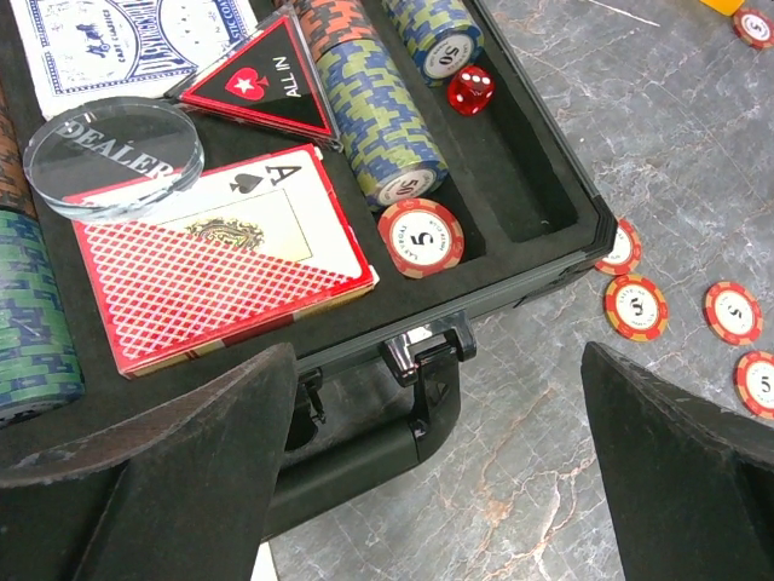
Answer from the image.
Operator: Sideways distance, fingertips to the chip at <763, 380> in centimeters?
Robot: Close to 18.7 centimeters to the right.
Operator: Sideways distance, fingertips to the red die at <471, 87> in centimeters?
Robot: Close to 1.6 centimeters to the right.
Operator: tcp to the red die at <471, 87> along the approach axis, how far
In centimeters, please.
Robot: 16.6 centimeters or so.
